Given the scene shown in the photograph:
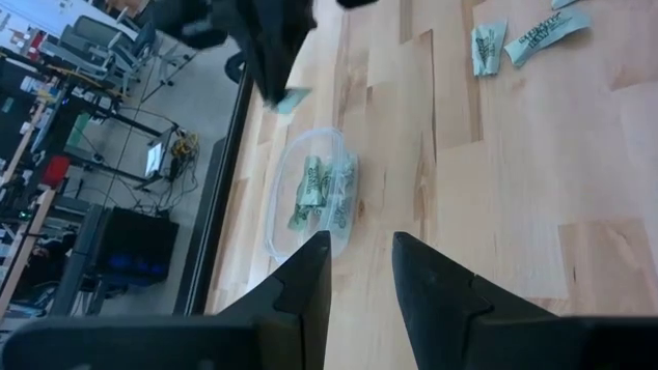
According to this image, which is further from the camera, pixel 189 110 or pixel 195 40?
pixel 189 110

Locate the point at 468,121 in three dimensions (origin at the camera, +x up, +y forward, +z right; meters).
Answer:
(0.057, 0.302, 0.126)

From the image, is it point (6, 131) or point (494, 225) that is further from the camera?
point (6, 131)

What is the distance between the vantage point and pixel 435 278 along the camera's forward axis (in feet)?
0.237

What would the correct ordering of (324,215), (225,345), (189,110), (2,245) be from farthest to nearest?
(189,110), (2,245), (324,215), (225,345)

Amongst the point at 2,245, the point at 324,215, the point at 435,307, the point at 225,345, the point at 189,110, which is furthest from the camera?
the point at 189,110

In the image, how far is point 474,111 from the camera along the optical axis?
0.301 metres

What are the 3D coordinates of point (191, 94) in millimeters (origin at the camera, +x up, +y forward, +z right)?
(1067, 3983, -1627)

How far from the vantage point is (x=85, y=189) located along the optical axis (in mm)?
3801

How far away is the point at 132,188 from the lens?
3.786m

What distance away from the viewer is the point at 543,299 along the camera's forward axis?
21.9 cm

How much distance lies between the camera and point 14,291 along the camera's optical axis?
109.61 inches

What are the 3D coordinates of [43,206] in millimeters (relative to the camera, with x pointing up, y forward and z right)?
(-196, 2995, -2558)

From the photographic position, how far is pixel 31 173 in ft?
9.944

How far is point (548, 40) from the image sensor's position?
0.273 metres

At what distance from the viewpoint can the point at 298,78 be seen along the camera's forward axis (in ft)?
1.770

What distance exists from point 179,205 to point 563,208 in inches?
134.03

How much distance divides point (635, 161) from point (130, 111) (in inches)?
202.72

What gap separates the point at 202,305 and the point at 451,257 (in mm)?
383

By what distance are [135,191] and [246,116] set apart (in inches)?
146.82

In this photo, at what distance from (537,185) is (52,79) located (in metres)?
4.304

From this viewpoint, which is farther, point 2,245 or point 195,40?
point 2,245

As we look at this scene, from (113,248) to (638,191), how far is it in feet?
11.166
